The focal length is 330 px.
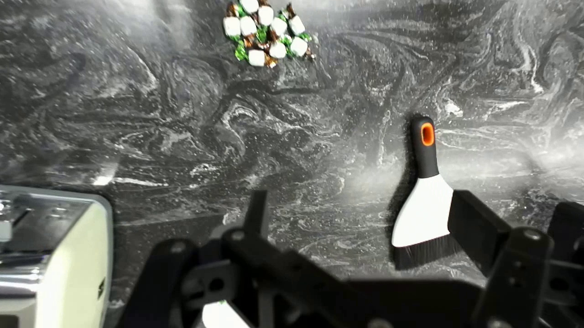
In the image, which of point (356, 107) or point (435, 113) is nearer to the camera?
point (356, 107)

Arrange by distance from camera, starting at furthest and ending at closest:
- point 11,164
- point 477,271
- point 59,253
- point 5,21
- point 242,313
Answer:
point 477,271 > point 11,164 > point 5,21 > point 59,253 > point 242,313

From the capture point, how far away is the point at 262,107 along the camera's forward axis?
1.643 feet

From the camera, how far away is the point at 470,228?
5.53 inches

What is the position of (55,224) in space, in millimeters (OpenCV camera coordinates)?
(-293, 73, 410)

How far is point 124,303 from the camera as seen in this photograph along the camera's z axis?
555 millimetres

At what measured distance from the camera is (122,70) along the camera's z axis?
444 mm

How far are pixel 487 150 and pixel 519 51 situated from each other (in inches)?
6.88

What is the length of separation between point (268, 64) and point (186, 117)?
141 mm

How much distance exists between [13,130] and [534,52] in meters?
0.803

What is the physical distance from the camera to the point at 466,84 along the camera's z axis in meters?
0.565

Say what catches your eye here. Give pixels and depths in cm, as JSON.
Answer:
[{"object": "sweets", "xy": [269, 33], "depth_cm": 46.6}, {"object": "broom", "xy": [424, 210], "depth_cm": 62.0}]

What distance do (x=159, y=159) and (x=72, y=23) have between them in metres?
0.199

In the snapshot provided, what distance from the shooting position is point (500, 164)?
0.634 metres

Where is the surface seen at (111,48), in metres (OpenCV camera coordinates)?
(-0.237, -0.150, 0.434)

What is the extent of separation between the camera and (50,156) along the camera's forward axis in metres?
0.460

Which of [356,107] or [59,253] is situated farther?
[356,107]

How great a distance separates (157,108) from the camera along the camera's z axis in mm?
469
